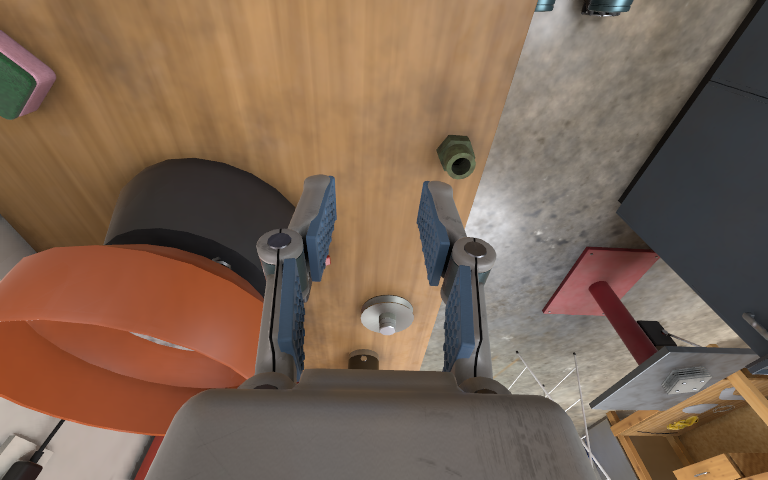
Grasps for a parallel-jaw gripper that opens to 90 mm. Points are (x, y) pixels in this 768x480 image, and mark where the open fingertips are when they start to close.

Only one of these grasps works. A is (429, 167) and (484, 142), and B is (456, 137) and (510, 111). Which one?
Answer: A

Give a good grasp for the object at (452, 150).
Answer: [[431, 163], [479, 139]]

